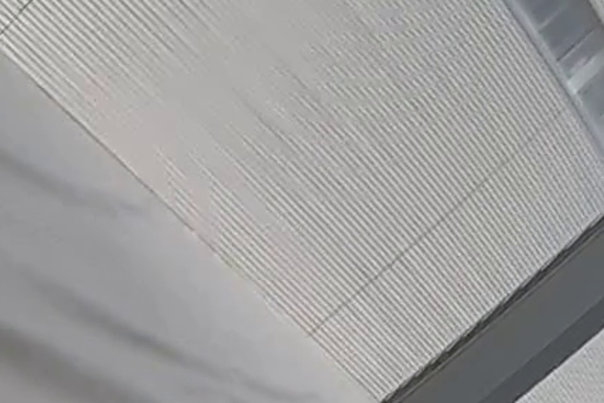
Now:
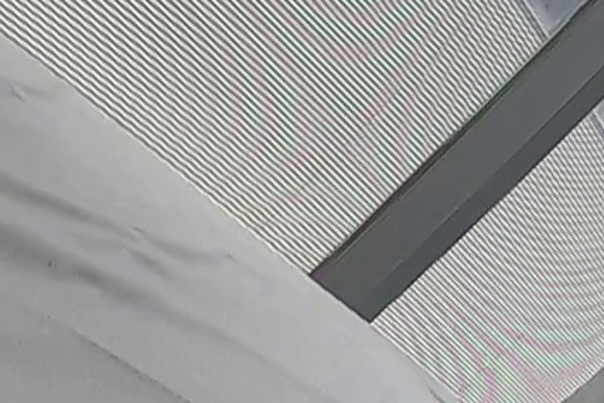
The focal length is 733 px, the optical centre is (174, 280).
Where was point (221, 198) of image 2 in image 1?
[291, 326]
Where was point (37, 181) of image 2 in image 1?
[133, 320]
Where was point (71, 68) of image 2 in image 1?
[152, 183]
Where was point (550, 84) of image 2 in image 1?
out of view
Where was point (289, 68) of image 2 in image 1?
[372, 199]
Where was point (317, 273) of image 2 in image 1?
out of view
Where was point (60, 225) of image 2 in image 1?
[157, 373]
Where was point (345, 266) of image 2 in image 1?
out of view
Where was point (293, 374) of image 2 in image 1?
out of view
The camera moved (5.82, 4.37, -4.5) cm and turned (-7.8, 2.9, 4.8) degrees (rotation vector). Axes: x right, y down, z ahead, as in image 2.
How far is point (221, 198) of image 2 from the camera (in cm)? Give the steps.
In image 1: (291, 326)
Lens distortion: small
Without the rotation = (291, 326) rotated by (7.8, -2.9, -4.8) degrees = (253, 218)
Parallax in x = 253 - 221 = 32 px
Pixels from centre = 253 - 174 = 79 px
Depth = (focal length × move right - pixels from centre × move ahead) / parallax = (733 × 5.82 - 79 × (-4.5)) / 32 = (4266.06 - (-355.5)) / 32 = 4621.56 / 32 = 144.4 cm
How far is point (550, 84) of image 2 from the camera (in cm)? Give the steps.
In image 1: out of view, so can't triangulate
Depth by eye ≈ 135.1 cm
